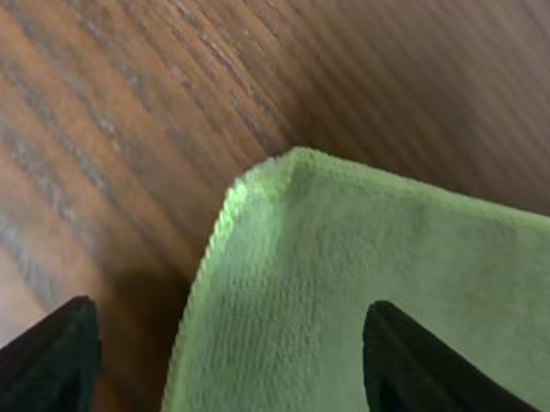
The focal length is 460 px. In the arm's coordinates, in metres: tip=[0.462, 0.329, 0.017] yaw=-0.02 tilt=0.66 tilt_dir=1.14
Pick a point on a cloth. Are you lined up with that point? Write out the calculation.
Cloth: at (547, 295)
Going straight down, the gripper lands at: (204, 321)
Offset right in the picture ~ 0.114 m
Offset up in the picture ~ 0.002 m
Picture right, in the arm's axes = (cos(yaw), sin(yaw)) = (cos(-0.02), sin(-0.02)) = (1.000, -0.020)
Picture up, in the arm's axes = (-sin(yaw), cos(yaw)) = (0.020, 1.000)
Move = offset right * picture right + offset up * picture up = 0.114 * (1.000, -0.020) + 0.002 * (0.020, 1.000) = (0.114, 0.000) m
Goal = tip + move = (0.462, 0.329) + (0.114, 0.000) = (0.576, 0.329) m
Length of the move = sqrt(0.114**2 + 0.000**2) = 0.114 m
Lined up (within 0.02 m)? 0.114 >= 0.02, so no
